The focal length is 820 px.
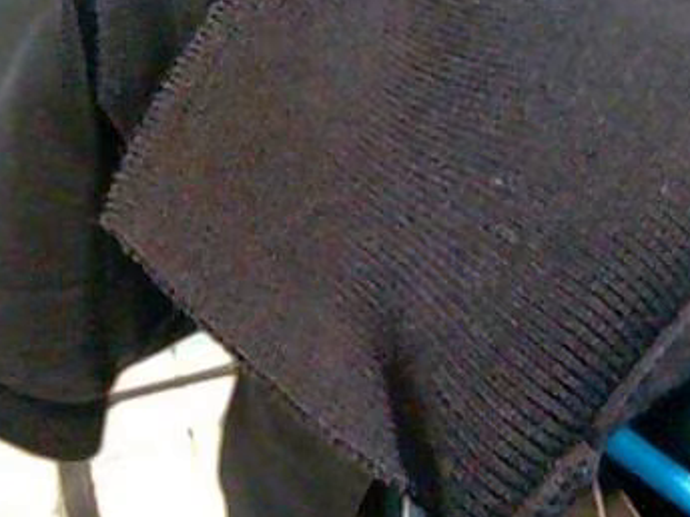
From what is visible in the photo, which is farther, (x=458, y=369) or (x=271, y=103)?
(x=271, y=103)

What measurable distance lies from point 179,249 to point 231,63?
24 mm

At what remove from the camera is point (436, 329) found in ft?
0.259

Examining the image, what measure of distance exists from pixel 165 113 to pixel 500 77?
0.144ft

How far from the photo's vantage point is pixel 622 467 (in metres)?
0.102

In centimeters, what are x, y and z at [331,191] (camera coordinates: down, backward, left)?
(-0.8, -9.5, 0.1)

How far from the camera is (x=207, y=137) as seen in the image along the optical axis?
103mm

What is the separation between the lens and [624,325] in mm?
69

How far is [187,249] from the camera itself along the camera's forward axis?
0.335 feet

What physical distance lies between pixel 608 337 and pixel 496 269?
0.013 meters

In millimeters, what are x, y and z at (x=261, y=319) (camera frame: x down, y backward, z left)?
(7, -94, 9)

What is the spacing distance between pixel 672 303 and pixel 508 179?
2.1 centimetres

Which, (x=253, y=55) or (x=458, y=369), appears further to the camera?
(x=253, y=55)

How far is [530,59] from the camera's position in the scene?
8.6 centimetres

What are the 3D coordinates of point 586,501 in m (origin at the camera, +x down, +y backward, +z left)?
(0.024, -0.078, -0.023)

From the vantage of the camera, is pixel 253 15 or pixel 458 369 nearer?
pixel 458 369

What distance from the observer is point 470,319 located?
0.251ft

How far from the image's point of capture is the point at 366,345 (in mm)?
85

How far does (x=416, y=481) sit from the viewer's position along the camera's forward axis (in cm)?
7.7

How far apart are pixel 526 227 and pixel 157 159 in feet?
0.167

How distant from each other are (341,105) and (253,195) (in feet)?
0.050
